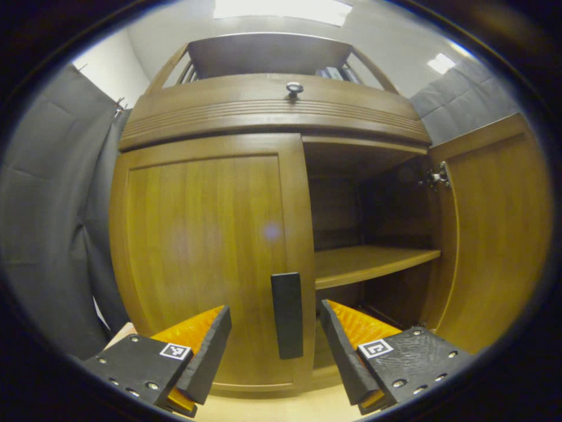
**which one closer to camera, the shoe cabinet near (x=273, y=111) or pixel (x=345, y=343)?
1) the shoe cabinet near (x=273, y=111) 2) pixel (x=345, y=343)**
2)

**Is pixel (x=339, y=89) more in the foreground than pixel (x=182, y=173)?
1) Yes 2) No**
2)

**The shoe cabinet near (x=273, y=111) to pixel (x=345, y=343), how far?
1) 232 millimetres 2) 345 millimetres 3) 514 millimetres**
2)

